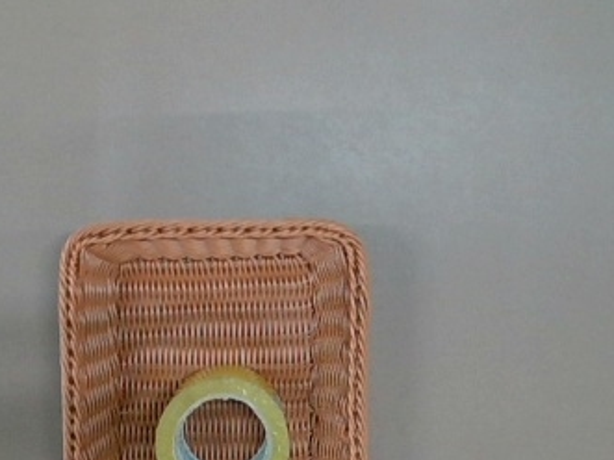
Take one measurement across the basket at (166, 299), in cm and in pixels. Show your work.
Actual span: about 24.1 cm
Opposite edges: (65, 428), (364, 428)
Apparent span = 364 - 65 = 299 px
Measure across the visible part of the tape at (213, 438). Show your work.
Actual span: about 10.8 cm
Opposite edges: (156, 438), (288, 438)
Apparent span = 288 - 156 = 132 px
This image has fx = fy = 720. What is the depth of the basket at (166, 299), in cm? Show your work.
Distance from the camera = focal length * actual span / apparent span = 720 * 24.1 / 299 = 58.0 cm
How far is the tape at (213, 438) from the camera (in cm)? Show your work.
Distance from the camera = focal length * actual span / apparent span = 720 * 10.8 / 132 = 58.9 cm
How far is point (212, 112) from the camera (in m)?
0.619
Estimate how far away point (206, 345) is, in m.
0.631
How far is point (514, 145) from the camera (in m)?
0.627
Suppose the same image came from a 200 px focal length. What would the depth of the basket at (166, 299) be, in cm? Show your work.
Distance from the camera = focal length * actual span / apparent span = 200 * 24.1 / 299 = 16.1 cm
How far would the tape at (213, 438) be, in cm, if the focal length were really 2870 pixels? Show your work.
Distance from the camera = focal length * actual span / apparent span = 2870 * 10.8 / 132 = 234.8 cm
